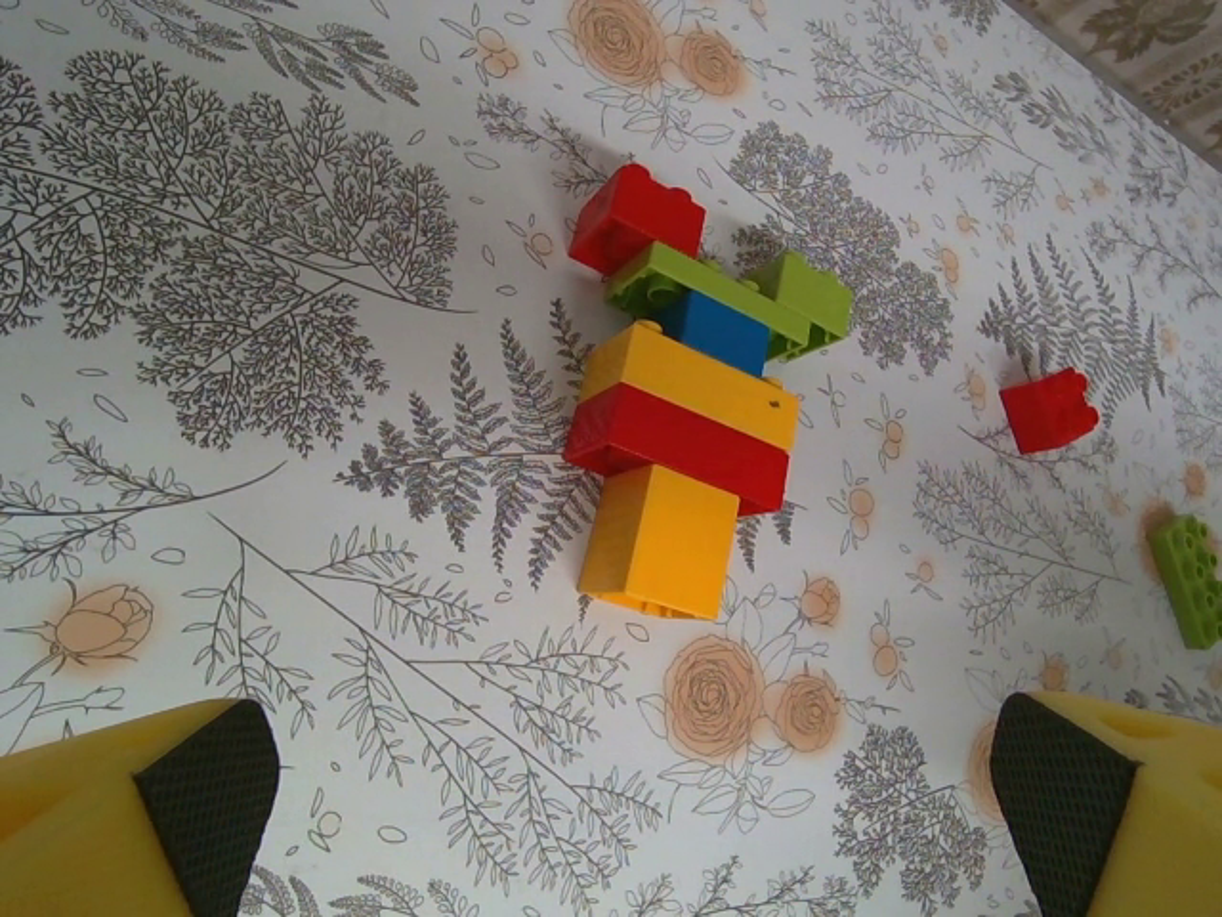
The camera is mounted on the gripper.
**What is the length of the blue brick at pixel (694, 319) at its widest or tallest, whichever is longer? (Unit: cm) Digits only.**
4

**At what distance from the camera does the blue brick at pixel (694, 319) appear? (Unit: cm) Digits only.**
23

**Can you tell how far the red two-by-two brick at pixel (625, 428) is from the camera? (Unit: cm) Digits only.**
21

